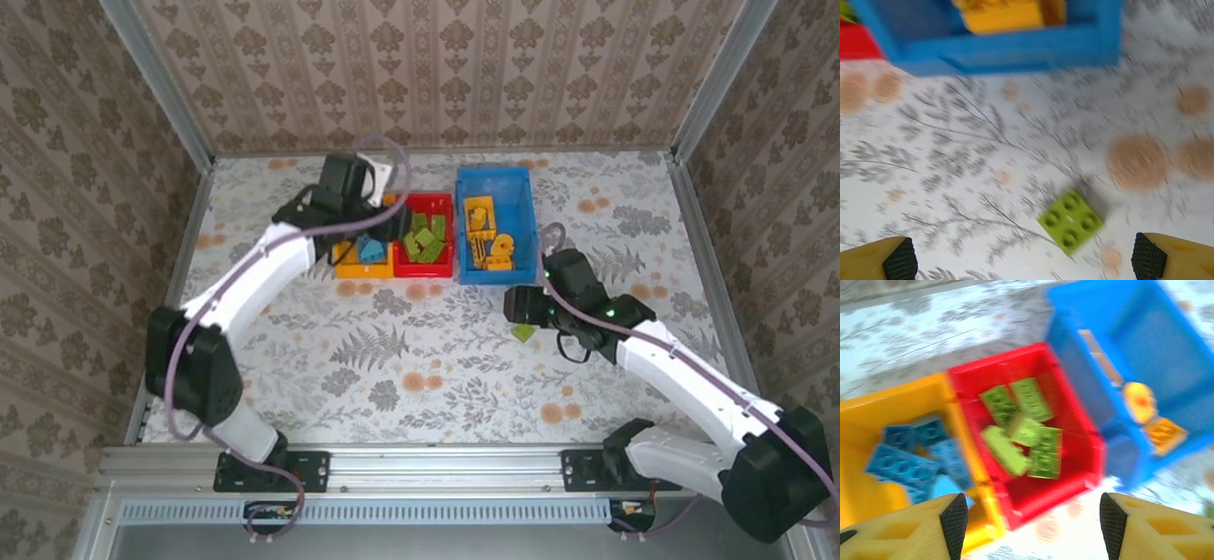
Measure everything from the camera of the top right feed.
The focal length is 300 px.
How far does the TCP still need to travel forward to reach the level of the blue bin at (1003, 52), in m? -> Roughly 0.12 m ahead of the tips.
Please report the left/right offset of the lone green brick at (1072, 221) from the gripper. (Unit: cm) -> Estimate: 3 cm right.
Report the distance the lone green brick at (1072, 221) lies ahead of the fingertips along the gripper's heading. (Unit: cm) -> About 8 cm.
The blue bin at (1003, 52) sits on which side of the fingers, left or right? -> I'm going with left.
